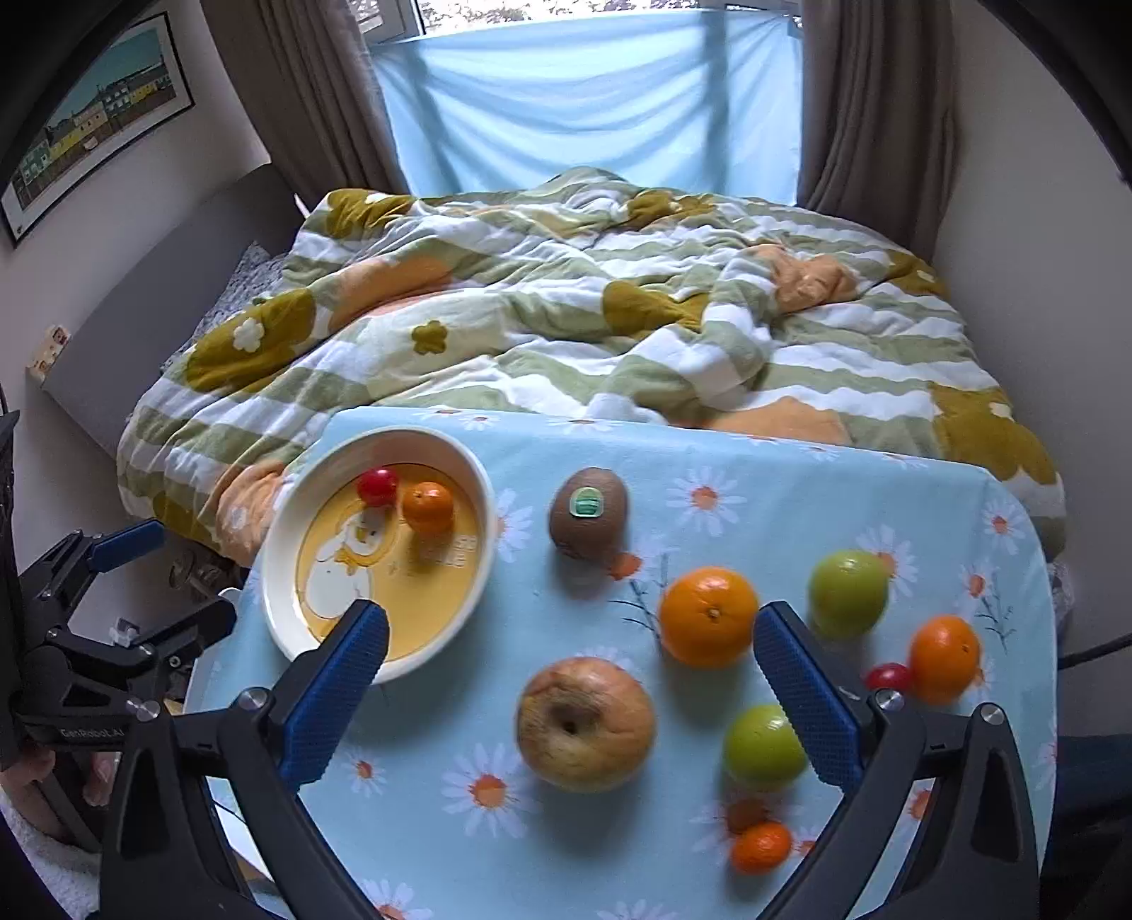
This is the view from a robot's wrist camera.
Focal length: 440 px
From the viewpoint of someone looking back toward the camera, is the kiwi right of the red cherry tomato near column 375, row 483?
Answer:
No
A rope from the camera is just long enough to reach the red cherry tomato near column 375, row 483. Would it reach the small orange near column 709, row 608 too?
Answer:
Yes
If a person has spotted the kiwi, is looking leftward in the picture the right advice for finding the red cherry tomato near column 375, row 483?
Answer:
Yes
